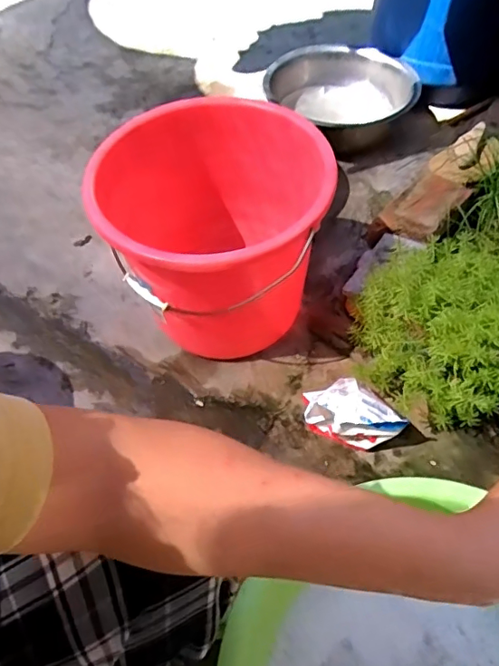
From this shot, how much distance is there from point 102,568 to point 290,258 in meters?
0.478

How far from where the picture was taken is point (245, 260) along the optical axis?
0.687 m

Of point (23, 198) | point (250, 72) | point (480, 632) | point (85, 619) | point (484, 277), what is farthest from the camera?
point (250, 72)

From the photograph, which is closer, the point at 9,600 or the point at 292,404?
the point at 9,600

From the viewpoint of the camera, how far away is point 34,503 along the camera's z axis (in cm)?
23.4

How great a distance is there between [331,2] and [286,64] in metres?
1.038

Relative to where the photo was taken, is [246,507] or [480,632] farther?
[480,632]

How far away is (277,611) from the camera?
60.2 cm

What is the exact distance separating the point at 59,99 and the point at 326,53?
2.681 feet

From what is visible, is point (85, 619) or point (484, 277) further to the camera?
point (484, 277)

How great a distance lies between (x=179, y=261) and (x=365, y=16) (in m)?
1.181

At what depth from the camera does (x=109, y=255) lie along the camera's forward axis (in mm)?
1167

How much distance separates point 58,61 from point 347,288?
1.494 metres

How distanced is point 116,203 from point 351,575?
0.787m

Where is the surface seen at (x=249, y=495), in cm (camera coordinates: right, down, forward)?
(0.0, 8.5, 27.5)

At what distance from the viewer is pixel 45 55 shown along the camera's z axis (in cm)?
183.1

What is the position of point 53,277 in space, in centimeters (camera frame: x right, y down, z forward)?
(-42.8, -12.1, 115.7)

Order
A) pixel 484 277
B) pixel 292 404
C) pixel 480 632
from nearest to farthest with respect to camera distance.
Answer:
1. pixel 480 632
2. pixel 484 277
3. pixel 292 404

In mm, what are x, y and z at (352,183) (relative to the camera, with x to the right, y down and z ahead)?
(240, -347, 1229)

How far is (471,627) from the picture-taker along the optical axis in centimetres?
65.8

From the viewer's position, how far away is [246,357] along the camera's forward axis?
3.211ft

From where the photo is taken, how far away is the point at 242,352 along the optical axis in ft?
3.195

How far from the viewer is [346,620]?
2.125 feet
